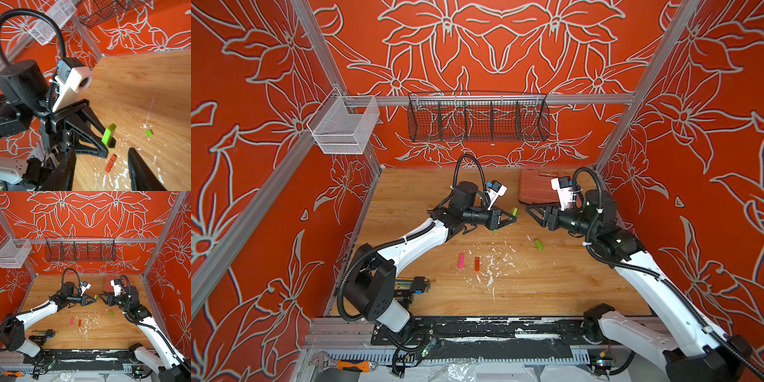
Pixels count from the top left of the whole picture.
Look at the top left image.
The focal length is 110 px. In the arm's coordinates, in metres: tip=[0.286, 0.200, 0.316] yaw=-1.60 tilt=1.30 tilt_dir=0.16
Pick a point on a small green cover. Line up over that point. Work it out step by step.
Small green cover: at (148, 132)
Where the gripper would land: (168, 189)
Offset right in the image ≈ -0.006 m
Offset up in the image ≈ 0.139 m
Image right, in the arm's axes = (cos(yaw), sin(yaw)) = (cos(-1.60), sin(-1.60)) = (-0.029, -1.000)
Image up, in the arm's axes = (-sin(yaw), cos(yaw)) = (1.000, -0.029)
Move = offset right · image right + offset up · image up = -0.006 · (-0.029, -1.000) + 0.139 · (1.000, -0.029) = (0.139, 0.002) m
Target = tip + move = (0.286, 0.200) + (0.139, 0.002) = (0.425, 0.202) m
Length of the move = √(0.139² + 0.002²) = 0.139 m
Lined up to begin with (within 0.02 m)? 0.139 ≥ 0.02, so no
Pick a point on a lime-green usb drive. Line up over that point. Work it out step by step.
Lime-green usb drive: at (108, 132)
Where the gripper would land: (168, 189)
Offset right in the image ≈ -0.025 m
Offset up in the image ≈ 0.048 m
Image right, in the arm's axes = (cos(yaw), sin(yaw)) = (cos(-1.60), sin(-1.60)) = (-0.029, -1.000)
Image up, in the arm's axes = (-sin(yaw), cos(yaw)) = (1.000, -0.029)
Move = offset right · image right + offset up · image up = -0.025 · (-0.029, -1.000) + 0.048 · (1.000, -0.029) = (0.049, 0.024) m
Target = tip + move = (0.286, 0.200) + (0.049, 0.024) = (0.335, 0.224) m
Length of the move = √(0.049² + 0.024²) = 0.055 m
Lined up to begin with (within 0.02 m)? 0.055 ≥ 0.02, so no
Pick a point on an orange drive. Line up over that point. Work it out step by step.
Orange drive: at (111, 162)
Where the gripper would land: (168, 189)
Offset right in the image ≈ -0.158 m
Offset up in the image ≈ 0.074 m
Image right, in the arm's axes = (cos(yaw), sin(yaw)) = (cos(-1.60), sin(-1.60)) = (-0.029, -1.000)
Image up, in the arm's axes = (-sin(yaw), cos(yaw)) = (1.000, -0.029)
Move = offset right · image right + offset up · image up = -0.158 · (-0.029, -1.000) + 0.074 · (1.000, -0.029) = (0.079, 0.156) m
Target = tip + move = (0.286, 0.200) + (0.079, 0.156) = (0.365, 0.356) m
Length of the move = √(0.079² + 0.156²) = 0.175 m
Lined up to begin with (within 0.02 m)? 0.175 ≥ 0.02, so no
